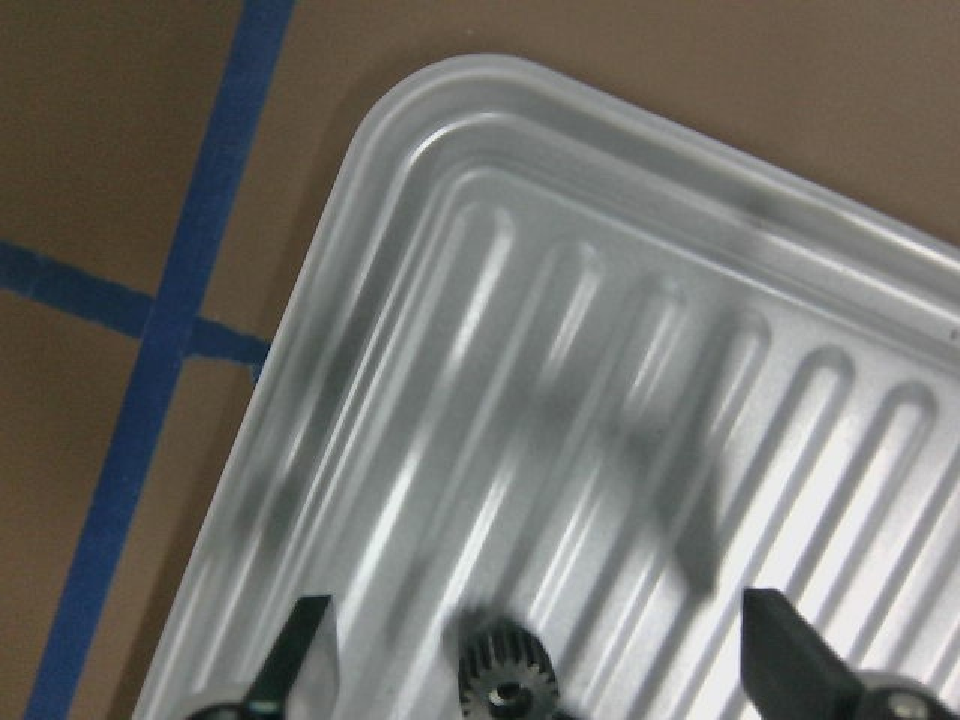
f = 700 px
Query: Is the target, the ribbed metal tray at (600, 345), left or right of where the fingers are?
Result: right
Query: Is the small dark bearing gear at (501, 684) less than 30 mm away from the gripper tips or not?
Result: Yep
